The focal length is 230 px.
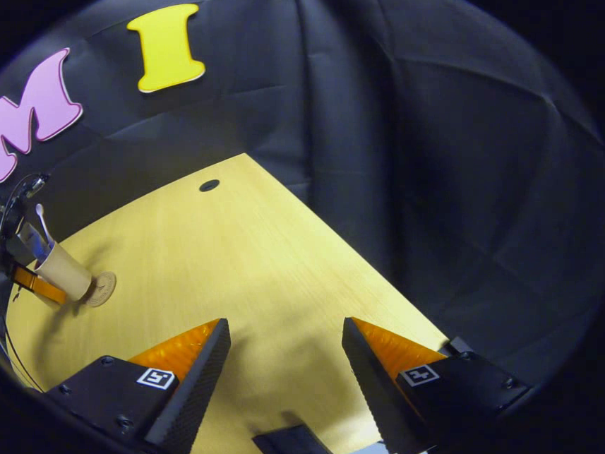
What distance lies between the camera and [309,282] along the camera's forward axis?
0.258m

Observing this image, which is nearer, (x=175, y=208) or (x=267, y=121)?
(x=175, y=208)

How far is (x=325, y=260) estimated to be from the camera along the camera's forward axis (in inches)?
11.08

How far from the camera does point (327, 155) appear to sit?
22.89 inches

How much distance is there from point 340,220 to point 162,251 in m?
0.494

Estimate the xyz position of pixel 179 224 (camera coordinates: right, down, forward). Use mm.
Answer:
(-237, -4, 396)

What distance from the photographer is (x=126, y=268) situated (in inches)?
12.38

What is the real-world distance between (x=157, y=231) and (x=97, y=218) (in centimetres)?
35.1

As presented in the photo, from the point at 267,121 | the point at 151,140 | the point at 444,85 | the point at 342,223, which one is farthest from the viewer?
the point at 342,223

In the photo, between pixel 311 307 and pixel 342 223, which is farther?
pixel 342 223

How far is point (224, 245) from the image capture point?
1.089 feet

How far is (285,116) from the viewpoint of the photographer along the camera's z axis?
56.9 cm

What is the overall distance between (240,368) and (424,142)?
49.2cm

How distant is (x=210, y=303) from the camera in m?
0.247

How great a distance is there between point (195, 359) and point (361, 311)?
173mm

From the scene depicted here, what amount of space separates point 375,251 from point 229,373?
572mm

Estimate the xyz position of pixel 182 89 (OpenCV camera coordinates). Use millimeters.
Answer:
(-274, -373, 389)

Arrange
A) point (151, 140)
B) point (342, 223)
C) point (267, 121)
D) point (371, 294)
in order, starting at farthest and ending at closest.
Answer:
point (342, 223)
point (267, 121)
point (151, 140)
point (371, 294)

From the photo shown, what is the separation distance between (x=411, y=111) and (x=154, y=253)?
56.8 centimetres

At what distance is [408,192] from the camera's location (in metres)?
0.482

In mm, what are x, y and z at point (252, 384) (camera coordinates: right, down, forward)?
(-43, 169, 162)

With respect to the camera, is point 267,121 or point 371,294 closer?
point 371,294

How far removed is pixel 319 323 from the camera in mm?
212
